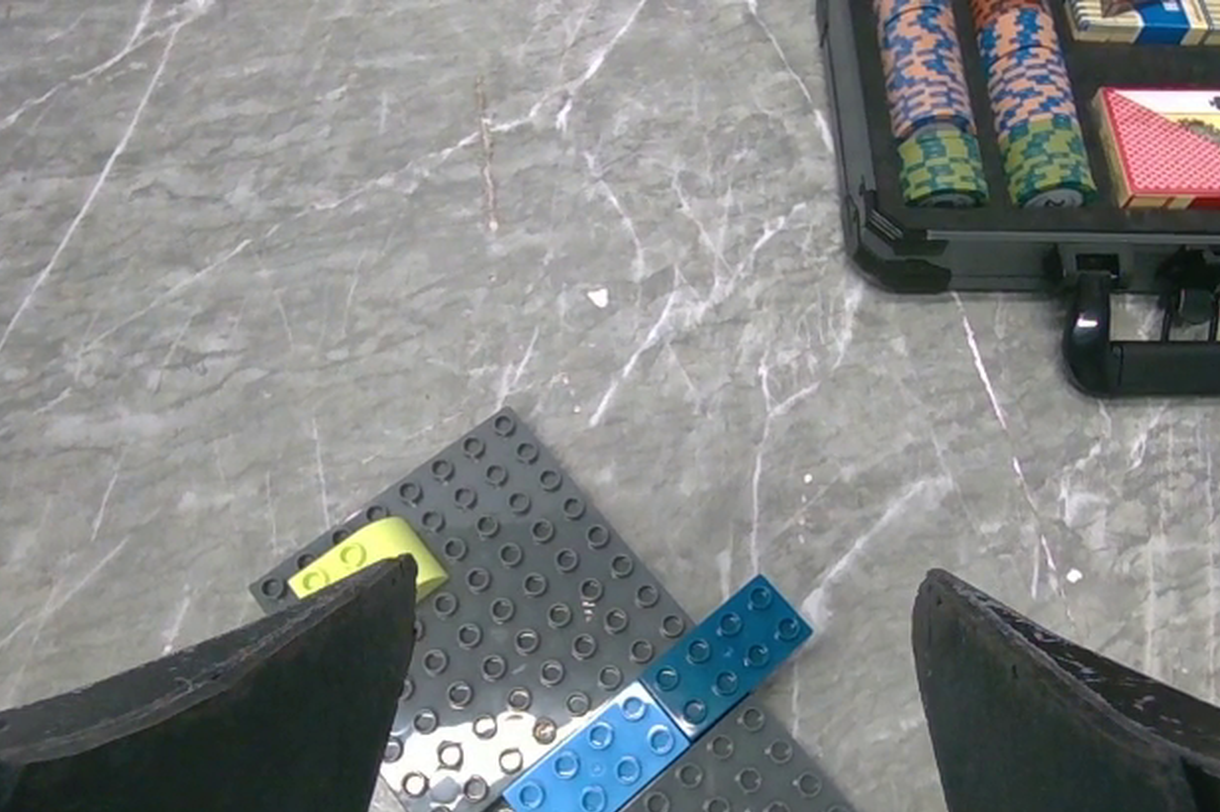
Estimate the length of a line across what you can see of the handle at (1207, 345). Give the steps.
Actual size: about 5.1 cm
Endpoints: (1207, 291), (1208, 396)
Size in the image = sqrt((1208 - 1207)^2 + (396 - 291)^2) = 105 px
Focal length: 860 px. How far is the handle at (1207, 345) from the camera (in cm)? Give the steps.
Distance = focal length * actual size / size in the image = 860 * 5.1 / 105 = 41.8 cm
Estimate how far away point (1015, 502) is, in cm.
39.8
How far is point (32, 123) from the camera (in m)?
0.436
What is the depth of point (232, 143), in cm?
44.0
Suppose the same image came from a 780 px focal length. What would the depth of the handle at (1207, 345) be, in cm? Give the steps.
Distance = focal length * actual size / size in the image = 780 * 5.1 / 105 = 37.9 cm
